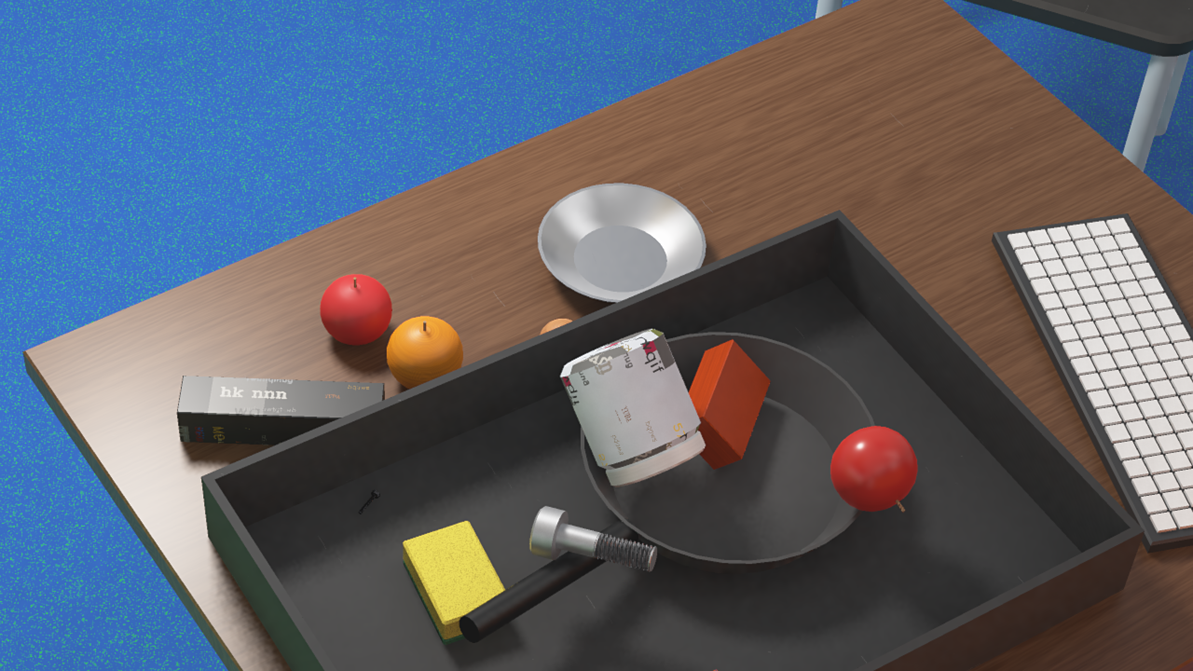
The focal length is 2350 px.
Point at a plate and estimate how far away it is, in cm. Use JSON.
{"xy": [619, 240], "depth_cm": 207.8}
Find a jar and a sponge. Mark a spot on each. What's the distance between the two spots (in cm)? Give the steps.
Jar: at (634, 407), depth ≈ 179.6 cm
Sponge: at (450, 576), depth ≈ 178.6 cm
Difference across the image ≈ 19.0 cm
Depth difference = 179.6 − 178.6 = 1.0 cm
Distance = √(difference across the image² + depth difference²) = √(19.0² + 1.0²) = 19.0 cm
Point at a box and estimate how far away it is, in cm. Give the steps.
Location: (265, 407)
Edges: (177, 408), (347, 414)
Apparent span = √((347 − 177)² + (414 − 408)²) = 170 px
Real span ≈ 13.5 cm
Distance = focal length × real span ÷ apparent span = 2350 × 13.5 ÷ 170 = 186.6 cm
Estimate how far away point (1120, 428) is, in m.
1.941
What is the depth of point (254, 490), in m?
1.820
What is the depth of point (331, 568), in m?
1.821
